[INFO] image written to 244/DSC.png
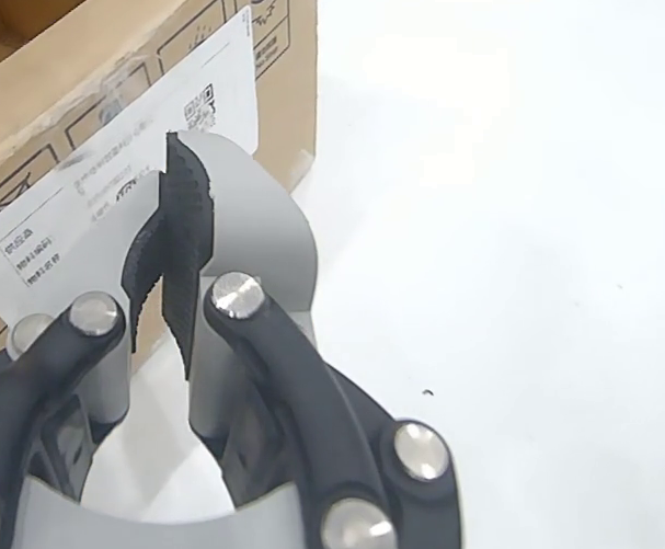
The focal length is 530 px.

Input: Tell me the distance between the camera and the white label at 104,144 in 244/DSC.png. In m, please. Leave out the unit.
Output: 0.143
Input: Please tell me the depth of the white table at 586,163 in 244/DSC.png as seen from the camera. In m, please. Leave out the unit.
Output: 0.320
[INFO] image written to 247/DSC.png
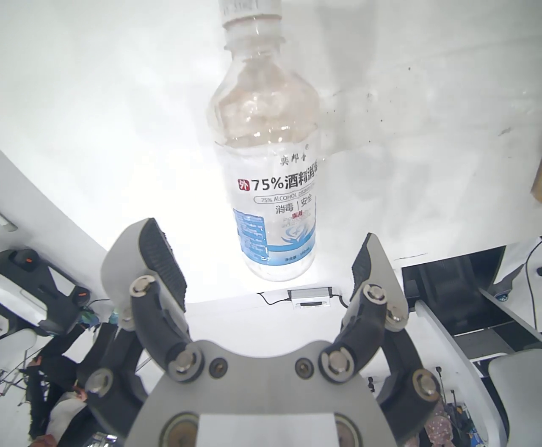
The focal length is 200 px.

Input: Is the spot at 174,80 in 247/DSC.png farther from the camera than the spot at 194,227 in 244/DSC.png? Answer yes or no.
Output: Yes
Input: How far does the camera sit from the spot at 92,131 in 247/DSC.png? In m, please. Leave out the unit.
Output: 0.159
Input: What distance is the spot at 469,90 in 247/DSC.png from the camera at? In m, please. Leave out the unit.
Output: 0.125
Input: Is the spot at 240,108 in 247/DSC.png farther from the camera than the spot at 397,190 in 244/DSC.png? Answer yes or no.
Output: No
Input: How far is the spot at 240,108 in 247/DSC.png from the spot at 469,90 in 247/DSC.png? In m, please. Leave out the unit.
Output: 0.161
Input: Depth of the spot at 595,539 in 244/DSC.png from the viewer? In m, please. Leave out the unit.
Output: 0.237
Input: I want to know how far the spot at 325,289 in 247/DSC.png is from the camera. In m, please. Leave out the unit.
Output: 1.289
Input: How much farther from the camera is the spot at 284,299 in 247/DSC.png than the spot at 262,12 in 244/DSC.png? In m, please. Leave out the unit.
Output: 1.221
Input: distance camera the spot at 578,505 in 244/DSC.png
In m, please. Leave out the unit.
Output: 0.242
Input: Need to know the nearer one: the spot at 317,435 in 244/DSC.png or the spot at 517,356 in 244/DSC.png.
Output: spot at 317,435 in 244/DSC.png
